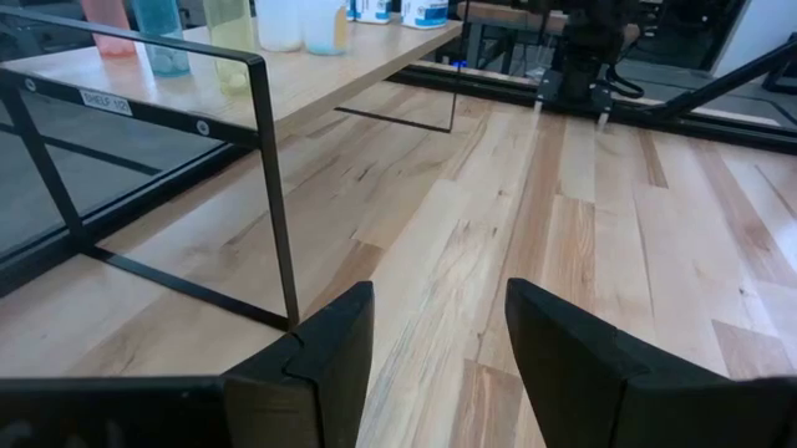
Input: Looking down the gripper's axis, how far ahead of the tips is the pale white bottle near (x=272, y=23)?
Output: Approximately 25.0 cm.
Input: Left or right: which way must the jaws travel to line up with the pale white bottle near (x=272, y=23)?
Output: Left, judging by the image.
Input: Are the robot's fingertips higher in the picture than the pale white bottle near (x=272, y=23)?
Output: No.
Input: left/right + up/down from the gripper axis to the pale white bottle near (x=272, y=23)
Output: Move 11.2 cm left and 9.9 cm up.
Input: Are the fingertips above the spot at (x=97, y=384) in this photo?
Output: Yes.
